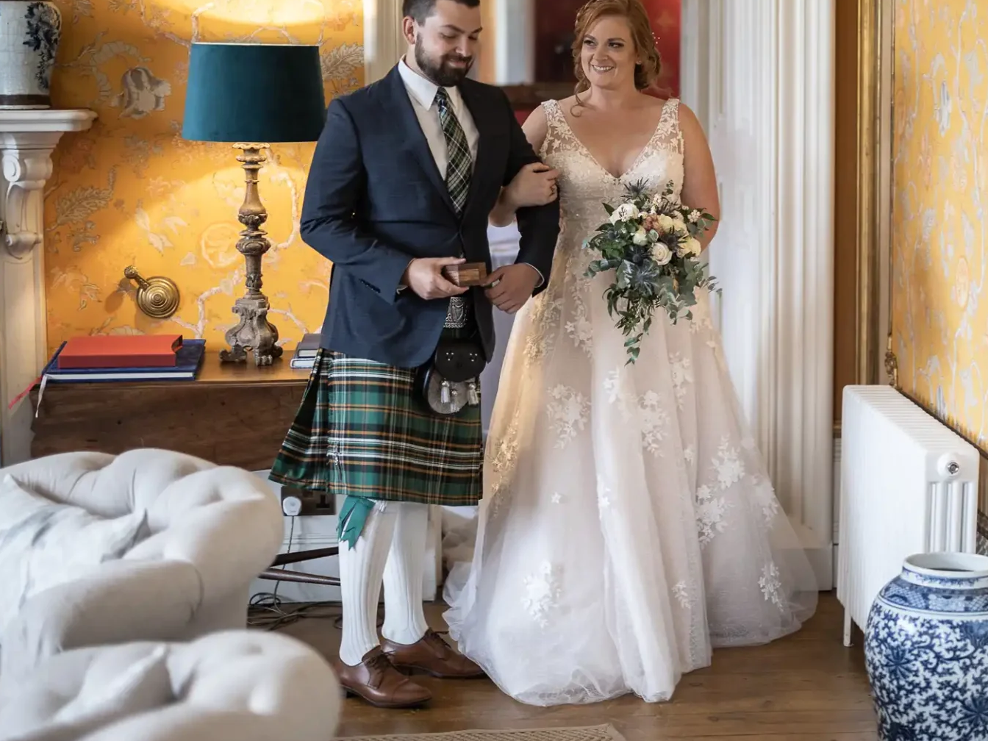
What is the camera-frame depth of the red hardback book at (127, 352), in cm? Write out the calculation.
Edges: (60, 351), (178, 349)
Actual span across the line of sight ~ 32.7 cm
Span in the image = sqrt((178 - 60)**2 + (351 - 349)**2) = 118 px
Focal length ~ 1600 px
Distance from the camera = focal length * actual span / span in the image = 1600 * 32.7 / 118 = 443.4 cm
